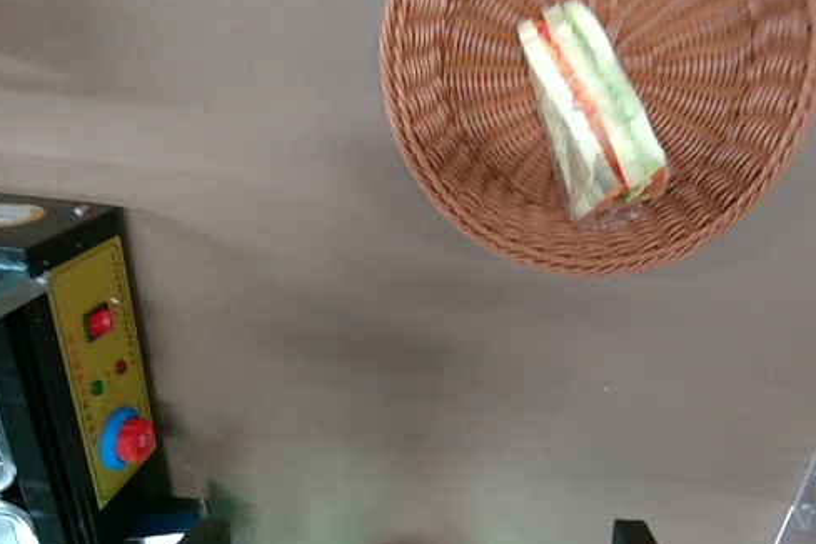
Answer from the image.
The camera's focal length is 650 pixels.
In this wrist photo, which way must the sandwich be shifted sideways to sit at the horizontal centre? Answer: left
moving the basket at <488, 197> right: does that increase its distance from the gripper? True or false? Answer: true
